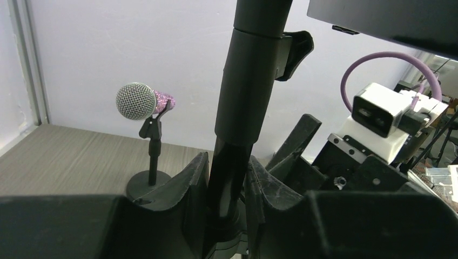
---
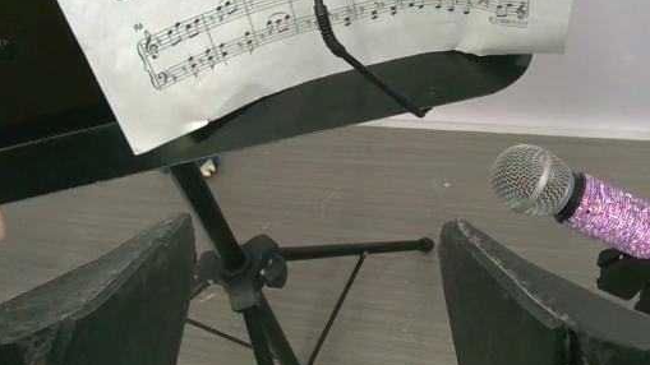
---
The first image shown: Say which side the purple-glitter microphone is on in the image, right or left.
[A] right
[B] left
B

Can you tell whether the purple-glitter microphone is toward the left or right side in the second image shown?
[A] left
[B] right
B

